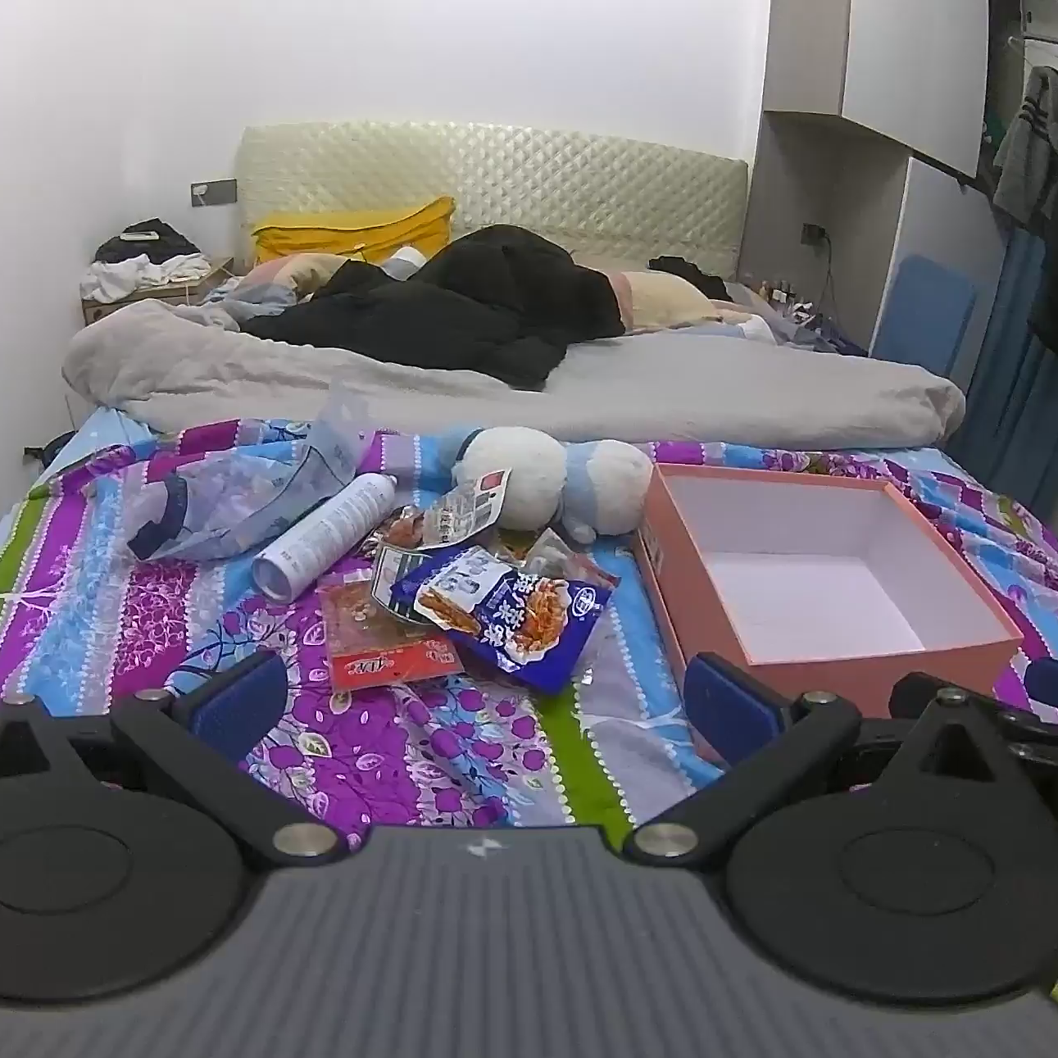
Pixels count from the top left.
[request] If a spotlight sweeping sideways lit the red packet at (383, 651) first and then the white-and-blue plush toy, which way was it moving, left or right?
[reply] Right
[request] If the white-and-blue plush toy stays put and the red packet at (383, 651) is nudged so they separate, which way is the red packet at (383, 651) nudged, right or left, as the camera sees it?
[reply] Left
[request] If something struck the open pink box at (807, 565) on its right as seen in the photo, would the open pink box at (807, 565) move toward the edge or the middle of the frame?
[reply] The middle
